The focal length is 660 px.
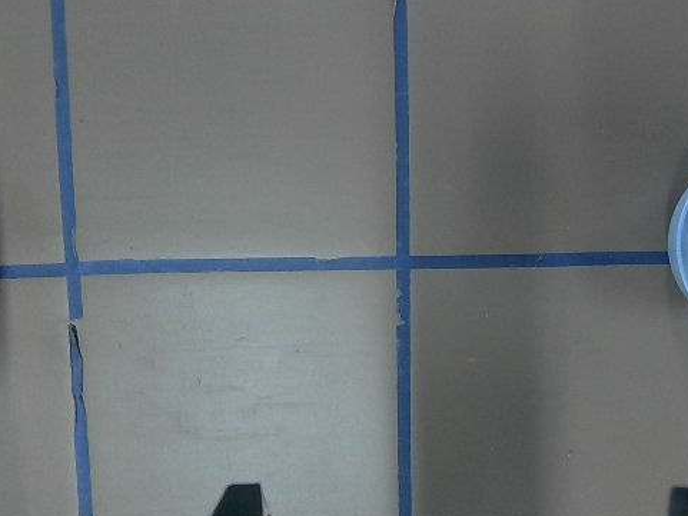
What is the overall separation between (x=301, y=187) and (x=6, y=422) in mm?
287

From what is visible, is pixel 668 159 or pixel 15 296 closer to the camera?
pixel 668 159

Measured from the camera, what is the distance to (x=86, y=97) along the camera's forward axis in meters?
0.50

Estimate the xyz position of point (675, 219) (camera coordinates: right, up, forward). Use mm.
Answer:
(224, 26, 436)

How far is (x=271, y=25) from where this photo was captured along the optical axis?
1.603 feet

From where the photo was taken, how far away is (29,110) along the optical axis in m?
0.50

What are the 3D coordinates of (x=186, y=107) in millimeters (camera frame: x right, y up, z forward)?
(-114, 109, 496)

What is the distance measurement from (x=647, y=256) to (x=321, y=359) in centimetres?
25.6

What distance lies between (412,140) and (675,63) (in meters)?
0.20

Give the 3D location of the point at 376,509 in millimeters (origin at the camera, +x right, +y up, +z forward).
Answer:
(25, -194, 504)

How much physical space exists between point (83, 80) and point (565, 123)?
0.35m

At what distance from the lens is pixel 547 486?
1.624 ft

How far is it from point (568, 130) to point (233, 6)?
0.26 m

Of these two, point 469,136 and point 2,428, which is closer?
point 469,136

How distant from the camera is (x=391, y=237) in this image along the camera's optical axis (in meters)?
0.49

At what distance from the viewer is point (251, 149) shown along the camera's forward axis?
49.4cm

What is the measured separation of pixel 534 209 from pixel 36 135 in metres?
0.37

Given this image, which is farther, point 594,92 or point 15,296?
point 15,296

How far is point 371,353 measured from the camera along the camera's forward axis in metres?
0.50

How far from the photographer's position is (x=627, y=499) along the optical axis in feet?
1.61

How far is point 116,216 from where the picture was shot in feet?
1.65
